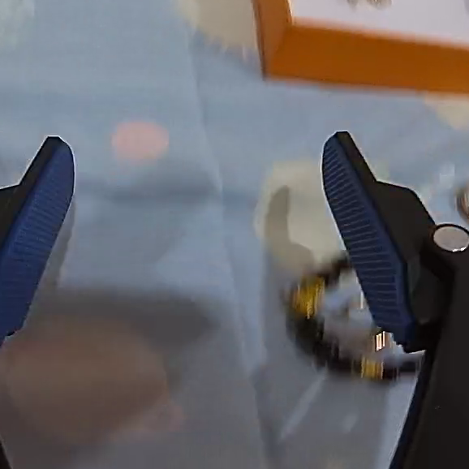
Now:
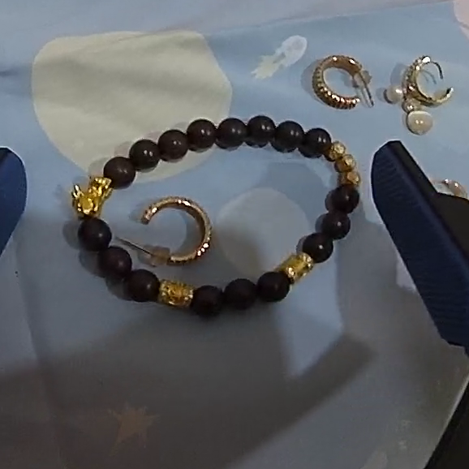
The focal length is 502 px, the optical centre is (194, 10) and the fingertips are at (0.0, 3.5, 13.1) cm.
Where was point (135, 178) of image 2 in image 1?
[337, 285]
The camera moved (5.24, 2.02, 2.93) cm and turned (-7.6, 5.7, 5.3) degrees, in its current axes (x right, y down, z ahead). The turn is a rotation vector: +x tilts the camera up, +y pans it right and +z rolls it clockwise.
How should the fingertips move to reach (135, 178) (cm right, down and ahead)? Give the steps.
In image 1: (337, 285)
Lens distortion: too large to triangulate
Depth ≈ 12.1 cm
Right of the camera ≈ -1.5 cm
Down from the camera ≈ 4.2 cm
Offset = (right, down, depth) - fingertips = (-1.5, 4.2, 12.1) - (0.0, 3.5, 13.1) = (-1.5, 0.7, -1.0) cm
Between the fingers? yes
